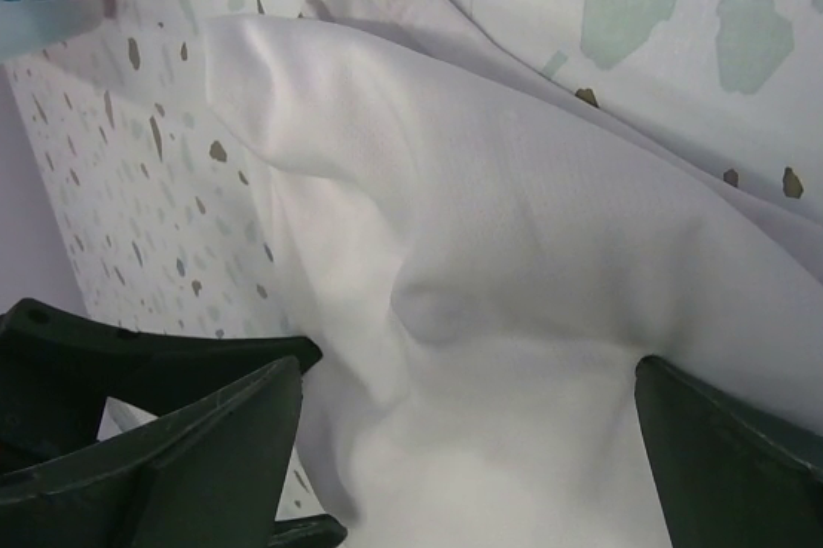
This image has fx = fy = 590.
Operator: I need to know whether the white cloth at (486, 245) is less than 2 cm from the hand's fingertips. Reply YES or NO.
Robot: NO
